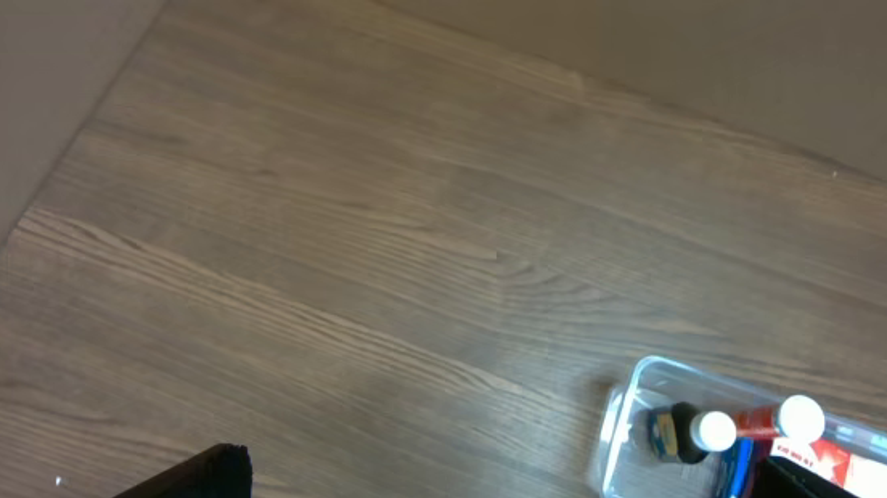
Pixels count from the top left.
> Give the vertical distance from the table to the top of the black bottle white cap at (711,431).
roughly 4.7 inches
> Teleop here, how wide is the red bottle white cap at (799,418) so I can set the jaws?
roughly 1.4 inches
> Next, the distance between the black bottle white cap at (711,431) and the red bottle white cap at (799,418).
roughly 2.5 inches
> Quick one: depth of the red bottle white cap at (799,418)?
roughly 15.3 inches
